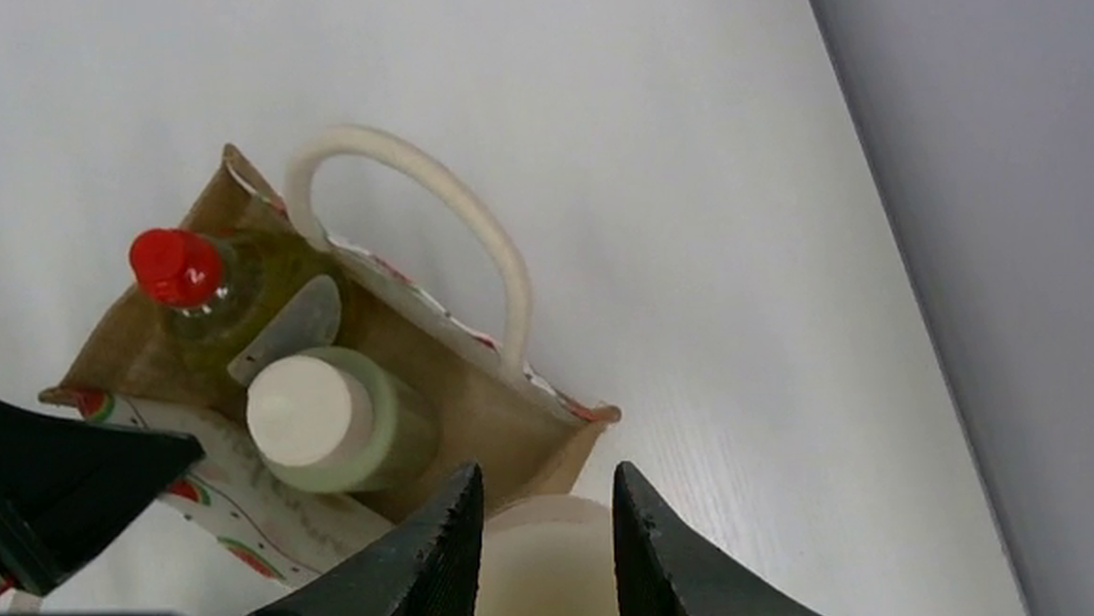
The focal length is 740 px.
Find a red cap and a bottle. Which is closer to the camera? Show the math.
Red cap: pixel (176, 263), depth: about 27.7 cm
Bottle: pixel (335, 424), depth: about 31.8 cm
Compare the depths: 27.7 < 31.8
Closer to the camera: red cap
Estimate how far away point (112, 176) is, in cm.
49.3
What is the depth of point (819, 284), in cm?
48.8
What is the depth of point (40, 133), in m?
0.497
